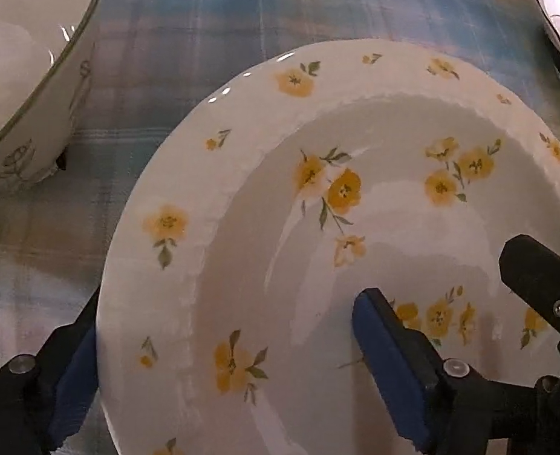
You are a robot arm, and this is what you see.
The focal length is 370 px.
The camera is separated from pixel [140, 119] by 13.6 cm.
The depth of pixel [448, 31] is 17.9 cm.
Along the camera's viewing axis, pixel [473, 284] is 13.5 cm out.
